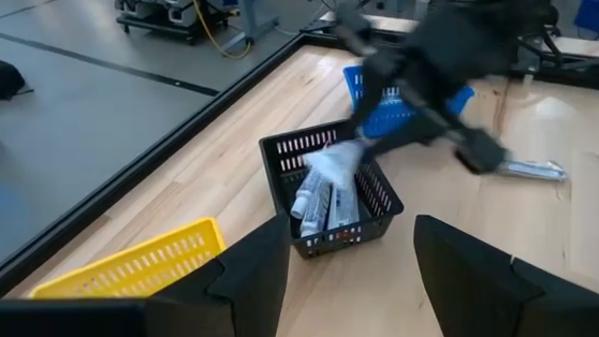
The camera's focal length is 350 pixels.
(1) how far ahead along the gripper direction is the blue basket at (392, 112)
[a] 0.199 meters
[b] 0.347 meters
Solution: [b]
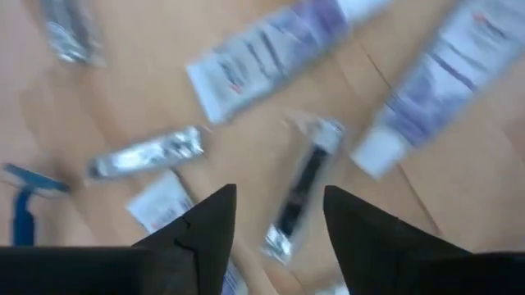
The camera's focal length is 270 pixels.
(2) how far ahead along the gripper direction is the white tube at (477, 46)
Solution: 0.026 meters.
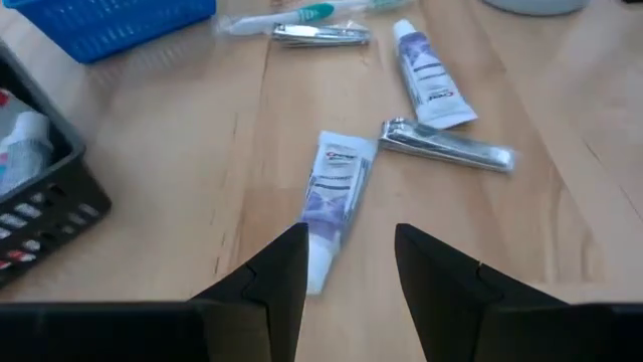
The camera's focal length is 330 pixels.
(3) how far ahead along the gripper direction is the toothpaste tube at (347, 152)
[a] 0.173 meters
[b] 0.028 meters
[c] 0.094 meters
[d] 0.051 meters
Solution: [c]
